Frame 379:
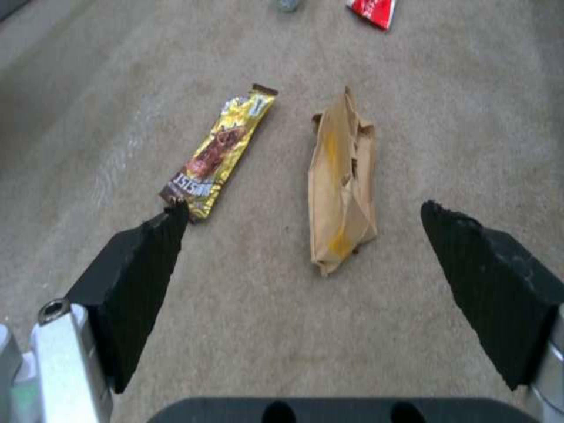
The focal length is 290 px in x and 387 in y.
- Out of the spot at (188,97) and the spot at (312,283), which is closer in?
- the spot at (312,283)
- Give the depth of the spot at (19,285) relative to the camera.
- 35.9cm
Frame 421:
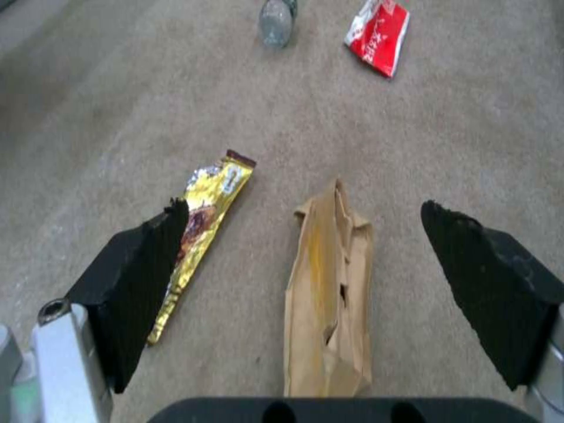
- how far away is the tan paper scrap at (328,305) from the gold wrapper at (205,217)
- 18.1cm
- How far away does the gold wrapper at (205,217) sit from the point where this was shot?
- 35.9cm
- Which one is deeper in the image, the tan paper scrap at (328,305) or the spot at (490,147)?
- the spot at (490,147)
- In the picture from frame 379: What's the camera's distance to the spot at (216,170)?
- 40.9cm
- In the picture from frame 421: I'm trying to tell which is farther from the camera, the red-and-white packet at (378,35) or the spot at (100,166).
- the red-and-white packet at (378,35)
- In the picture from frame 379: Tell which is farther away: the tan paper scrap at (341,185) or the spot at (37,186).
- the spot at (37,186)
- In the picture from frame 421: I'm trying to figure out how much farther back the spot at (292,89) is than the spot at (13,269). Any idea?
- 12.3cm
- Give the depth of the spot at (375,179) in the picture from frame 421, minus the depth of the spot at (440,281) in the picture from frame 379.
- 6.0cm
